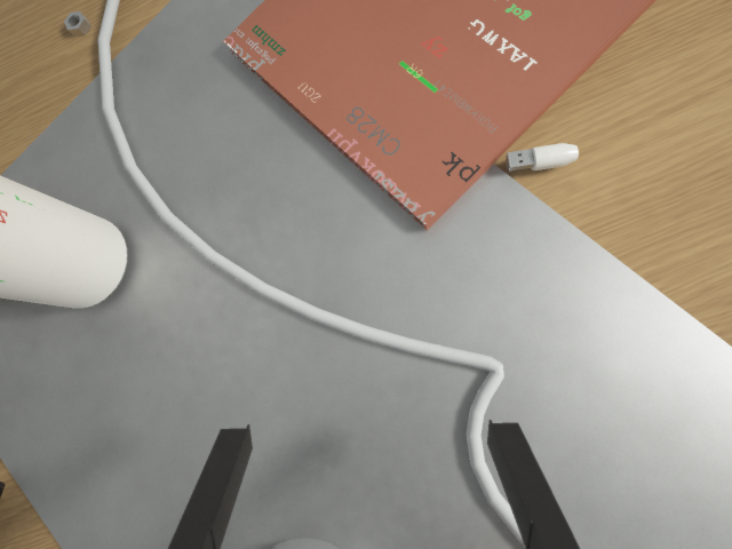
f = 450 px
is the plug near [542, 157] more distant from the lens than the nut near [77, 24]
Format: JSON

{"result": false}

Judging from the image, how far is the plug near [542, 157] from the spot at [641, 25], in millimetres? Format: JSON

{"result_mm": 97}

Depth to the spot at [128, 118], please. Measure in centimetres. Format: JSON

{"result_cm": 27.3}

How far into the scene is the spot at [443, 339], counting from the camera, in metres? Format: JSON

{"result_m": 0.219}

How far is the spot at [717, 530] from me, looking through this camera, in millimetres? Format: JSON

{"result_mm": 187}

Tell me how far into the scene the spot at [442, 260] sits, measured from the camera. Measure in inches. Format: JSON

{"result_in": 8.9}

